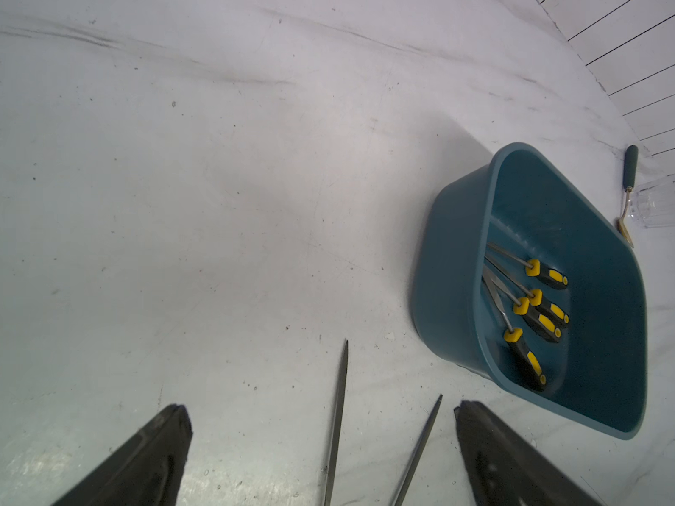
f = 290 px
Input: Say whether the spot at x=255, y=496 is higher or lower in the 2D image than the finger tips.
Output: lower
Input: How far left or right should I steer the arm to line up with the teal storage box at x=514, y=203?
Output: right: 182 mm
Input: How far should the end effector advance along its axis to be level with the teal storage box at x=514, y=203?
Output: 188 mm
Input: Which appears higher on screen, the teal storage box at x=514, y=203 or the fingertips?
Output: the teal storage box at x=514, y=203
